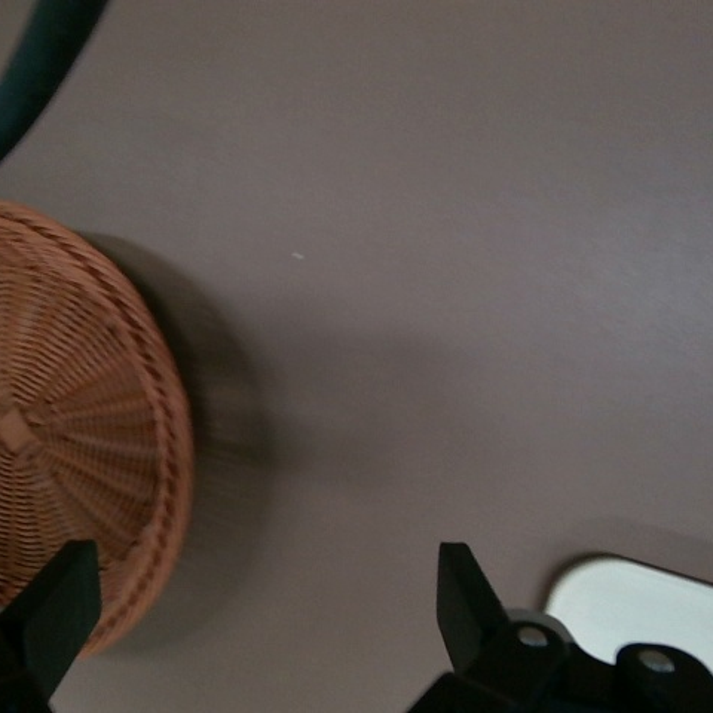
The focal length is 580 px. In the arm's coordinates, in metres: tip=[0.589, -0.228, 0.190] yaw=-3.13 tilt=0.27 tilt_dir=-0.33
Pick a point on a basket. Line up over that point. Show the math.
Basket: at (12, 415)
Spot straight below the gripper: (372, 427)
Offset right in the image ≈ -0.242 m
Offset up in the image ≈ 0.003 m
Image right, in the arm's axes = (cos(yaw), sin(yaw)) = (cos(-3.13), sin(-3.13)) = (-1.000, -0.012)
Image up, in the arm's axes = (-sin(yaw), cos(yaw)) = (0.012, -1.000)
Move = offset right × image right + offset up × image up = -0.242 × (-1.000, -0.012) + 0.003 × (0.012, -1.000) = (0.242, 0.000) m
Target = tip + move = (0.589, -0.228) + (0.242, 0.000) = (0.831, -0.228) m
Length of the move = √(0.242² + 0.000²) = 0.242 m
Already lined up (within 0.02 m)? 0.242 ≥ 0.02, so no
